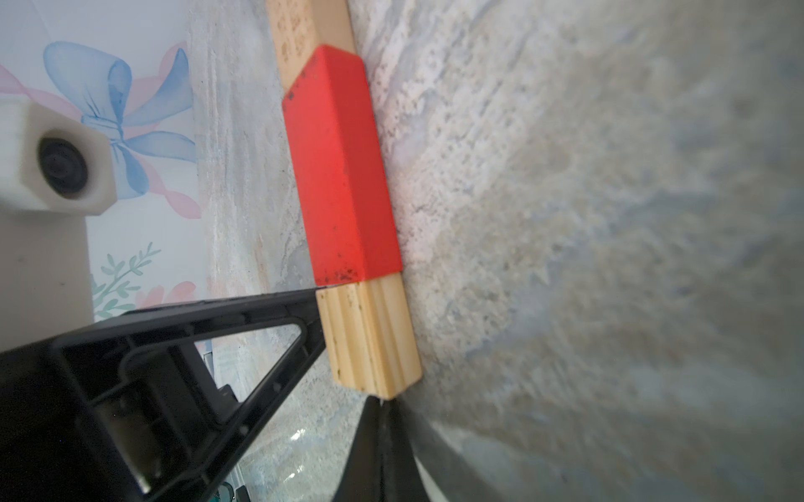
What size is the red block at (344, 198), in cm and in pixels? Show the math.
Real span ≈ 6.0 cm
Edges: (316, 50), (360, 280)
Span in the image = √((360 - 316)² + (280 - 50)²) = 234 px
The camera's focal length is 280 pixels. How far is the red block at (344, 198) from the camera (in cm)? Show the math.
Distance = focal length · real span / span in the image = 280 · 6.0 / 234 = 7.2 cm
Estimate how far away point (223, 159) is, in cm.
21.5
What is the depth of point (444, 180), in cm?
6.9
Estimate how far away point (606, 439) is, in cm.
5.0
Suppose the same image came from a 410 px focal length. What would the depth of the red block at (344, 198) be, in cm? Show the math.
Distance = focal length · real span / span in the image = 410 · 6.0 / 234 = 10.5 cm
